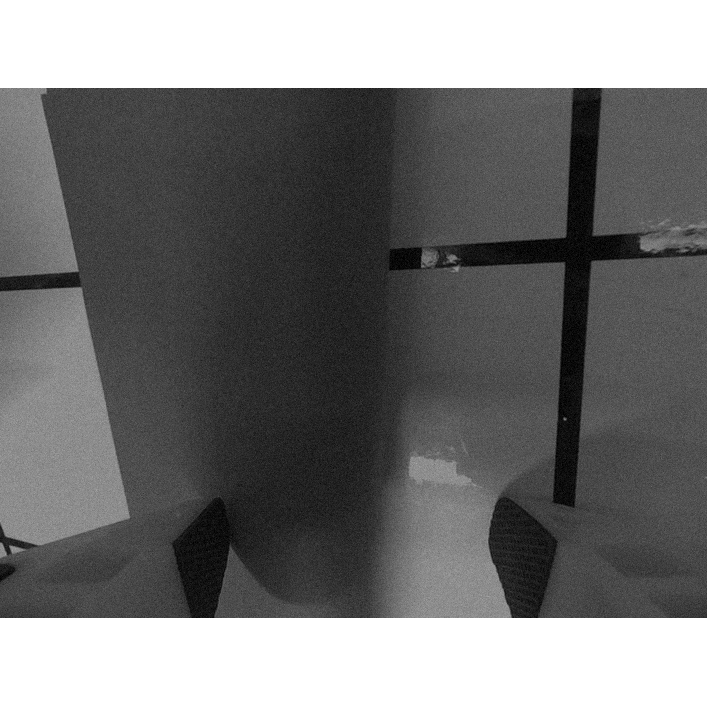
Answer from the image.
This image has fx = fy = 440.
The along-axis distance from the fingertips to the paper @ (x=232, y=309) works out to 1.5 centimeters.
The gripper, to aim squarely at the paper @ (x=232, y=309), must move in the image up.
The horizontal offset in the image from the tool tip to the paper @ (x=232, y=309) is 2.7 centimeters left.
